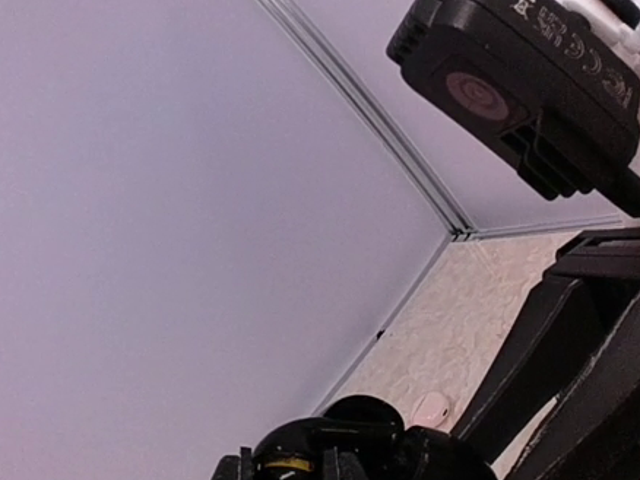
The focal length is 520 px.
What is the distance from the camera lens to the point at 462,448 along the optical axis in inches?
3.90

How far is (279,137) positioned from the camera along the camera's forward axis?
78.3 cm

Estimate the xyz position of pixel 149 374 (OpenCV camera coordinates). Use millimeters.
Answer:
(-231, 187, 668)

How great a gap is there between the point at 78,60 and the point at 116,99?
83 mm

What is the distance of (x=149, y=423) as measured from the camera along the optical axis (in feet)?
2.168

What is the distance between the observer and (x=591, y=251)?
0.128 meters

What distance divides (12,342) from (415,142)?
69.0 centimetres

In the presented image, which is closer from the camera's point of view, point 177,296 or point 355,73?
point 177,296

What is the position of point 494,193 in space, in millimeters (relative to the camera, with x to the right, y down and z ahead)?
(287, -74, 813)

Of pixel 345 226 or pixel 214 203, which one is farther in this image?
pixel 345 226

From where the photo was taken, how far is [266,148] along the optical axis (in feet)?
2.532

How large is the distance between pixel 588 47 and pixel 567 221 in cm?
70.1

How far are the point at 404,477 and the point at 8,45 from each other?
74.6 cm

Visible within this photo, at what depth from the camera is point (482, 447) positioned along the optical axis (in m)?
0.113

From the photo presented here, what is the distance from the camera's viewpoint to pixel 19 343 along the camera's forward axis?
58.8 centimetres

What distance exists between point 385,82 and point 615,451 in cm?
77.0

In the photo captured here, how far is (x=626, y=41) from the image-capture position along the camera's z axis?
8.5cm

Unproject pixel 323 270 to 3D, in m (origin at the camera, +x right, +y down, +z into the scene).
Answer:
(0.006, 0.048, 0.803)

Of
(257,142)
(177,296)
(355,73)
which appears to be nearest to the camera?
(177,296)

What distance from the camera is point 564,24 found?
8.6 centimetres

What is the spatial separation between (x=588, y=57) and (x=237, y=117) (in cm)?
70.5

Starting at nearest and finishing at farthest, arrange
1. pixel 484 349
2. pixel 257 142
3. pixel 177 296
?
1. pixel 484 349
2. pixel 177 296
3. pixel 257 142

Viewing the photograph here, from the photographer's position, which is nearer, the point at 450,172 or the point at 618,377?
the point at 618,377
